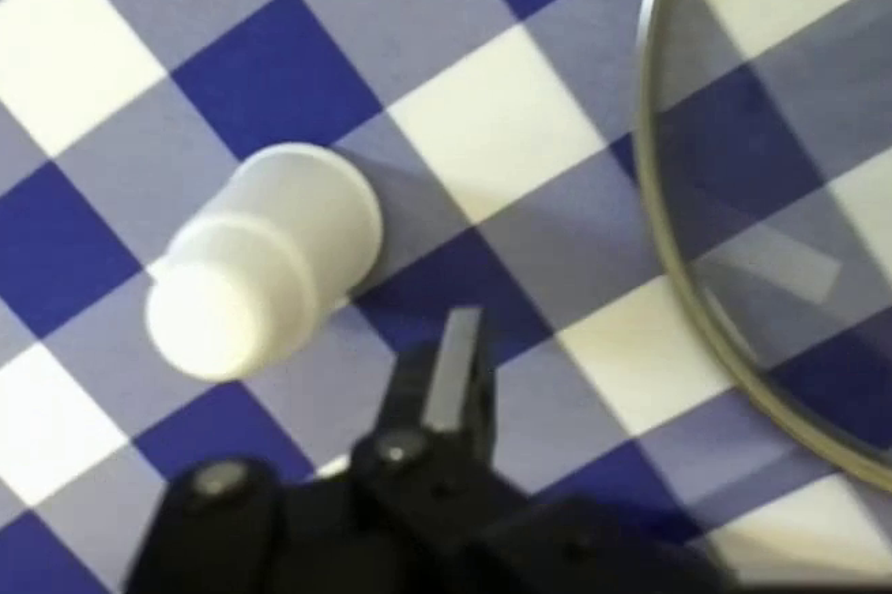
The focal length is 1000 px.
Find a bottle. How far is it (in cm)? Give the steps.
Pixel: (268, 259)
Edge pixels: (202, 207), (325, 325)
Size in pixels = √((325 - 202)² + (325 - 207)²) = 170 px
Real size ≈ 4.1 cm
Distance from the camera = focal length · real size / size in pixels = 1000 · 4.1 / 170 = 24.1 cm
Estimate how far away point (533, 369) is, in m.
0.307
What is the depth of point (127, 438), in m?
0.326
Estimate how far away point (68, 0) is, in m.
0.281
